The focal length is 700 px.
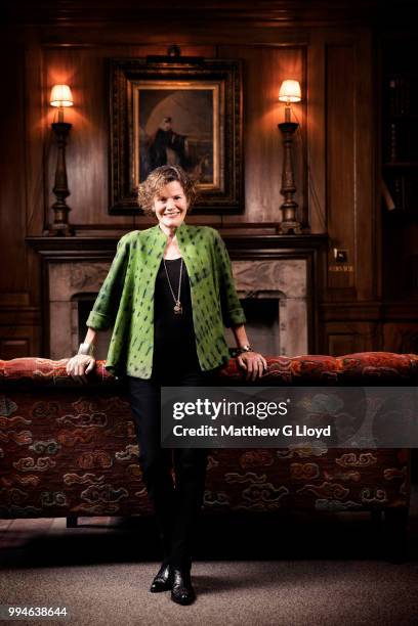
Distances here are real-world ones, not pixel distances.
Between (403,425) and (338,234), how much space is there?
3.05 metres

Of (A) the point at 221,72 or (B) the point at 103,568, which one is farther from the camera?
(A) the point at 221,72

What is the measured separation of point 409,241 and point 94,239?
99.7 inches

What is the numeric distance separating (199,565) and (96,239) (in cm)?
307

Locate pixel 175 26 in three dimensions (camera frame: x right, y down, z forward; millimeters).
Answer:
(-255, -2198, 5363)

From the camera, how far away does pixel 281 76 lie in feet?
17.8

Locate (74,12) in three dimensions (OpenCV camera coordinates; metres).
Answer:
(-1.02, -2.27, 5.29)

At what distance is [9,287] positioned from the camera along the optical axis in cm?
533

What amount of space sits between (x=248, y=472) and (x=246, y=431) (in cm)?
15

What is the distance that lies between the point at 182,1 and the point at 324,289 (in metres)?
2.44

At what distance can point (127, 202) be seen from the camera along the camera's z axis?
5.36m

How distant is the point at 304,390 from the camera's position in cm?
255

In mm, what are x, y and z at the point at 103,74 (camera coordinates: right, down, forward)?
(-803, -1829, 5359)

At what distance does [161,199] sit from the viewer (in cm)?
234

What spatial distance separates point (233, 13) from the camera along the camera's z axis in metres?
5.36

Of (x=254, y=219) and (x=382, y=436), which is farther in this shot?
(x=254, y=219)

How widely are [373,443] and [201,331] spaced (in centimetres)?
82

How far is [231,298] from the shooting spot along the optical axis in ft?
8.02

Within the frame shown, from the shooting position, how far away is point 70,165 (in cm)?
538

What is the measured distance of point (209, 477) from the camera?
2.57m

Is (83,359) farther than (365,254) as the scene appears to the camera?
No
